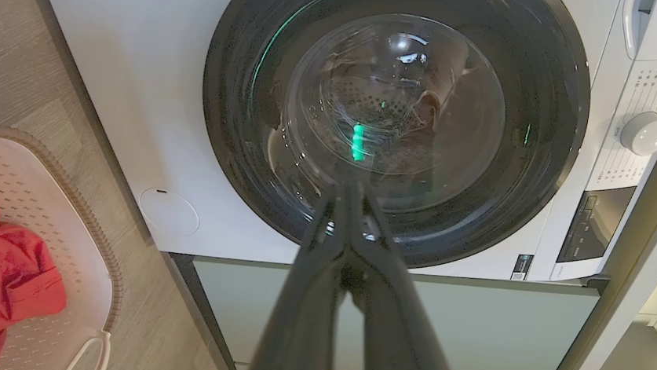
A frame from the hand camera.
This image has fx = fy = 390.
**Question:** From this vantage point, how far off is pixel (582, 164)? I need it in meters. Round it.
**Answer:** 0.48m

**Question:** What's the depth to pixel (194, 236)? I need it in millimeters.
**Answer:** 741mm

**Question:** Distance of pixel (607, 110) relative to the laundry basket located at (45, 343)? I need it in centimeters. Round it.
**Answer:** 72cm

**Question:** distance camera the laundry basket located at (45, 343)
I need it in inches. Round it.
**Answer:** 19in

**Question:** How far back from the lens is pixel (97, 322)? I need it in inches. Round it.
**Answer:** 20in

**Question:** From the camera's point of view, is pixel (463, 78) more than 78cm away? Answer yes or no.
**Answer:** No

